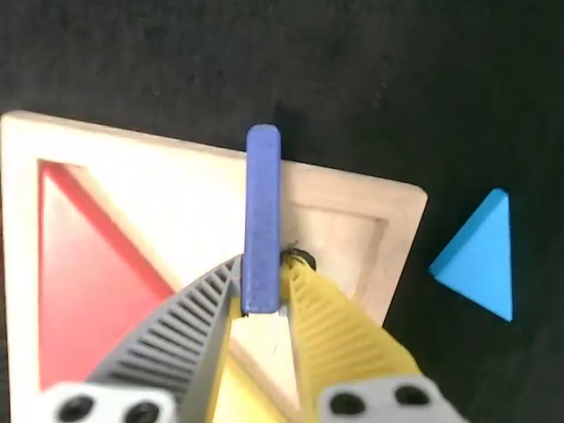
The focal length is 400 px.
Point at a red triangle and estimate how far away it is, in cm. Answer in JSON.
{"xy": [78, 281], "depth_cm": 12.0}
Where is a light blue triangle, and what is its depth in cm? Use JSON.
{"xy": [481, 255], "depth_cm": 12.3}
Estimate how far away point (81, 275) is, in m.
0.119
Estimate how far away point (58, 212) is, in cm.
11.2
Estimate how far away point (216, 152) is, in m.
0.108
